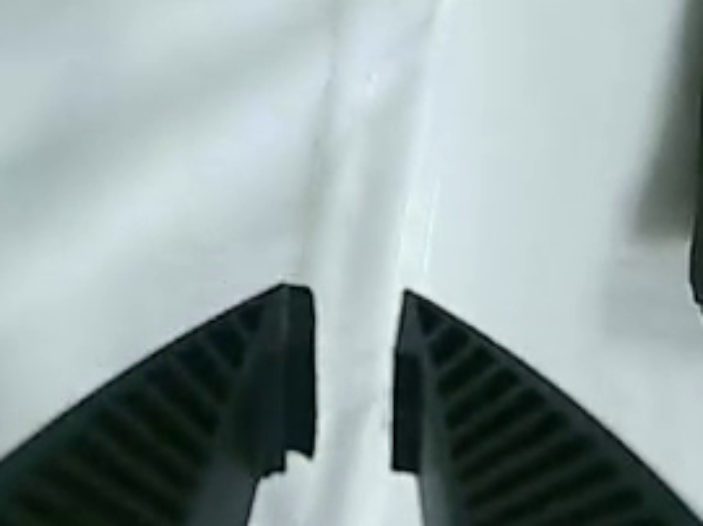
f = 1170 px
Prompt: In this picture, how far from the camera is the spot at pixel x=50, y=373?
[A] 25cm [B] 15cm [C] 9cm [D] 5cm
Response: A

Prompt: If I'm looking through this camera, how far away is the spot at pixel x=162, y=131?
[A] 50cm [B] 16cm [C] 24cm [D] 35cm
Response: C

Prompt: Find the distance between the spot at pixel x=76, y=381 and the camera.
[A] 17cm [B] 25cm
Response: B

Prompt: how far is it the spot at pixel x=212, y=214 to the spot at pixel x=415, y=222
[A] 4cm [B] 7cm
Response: A

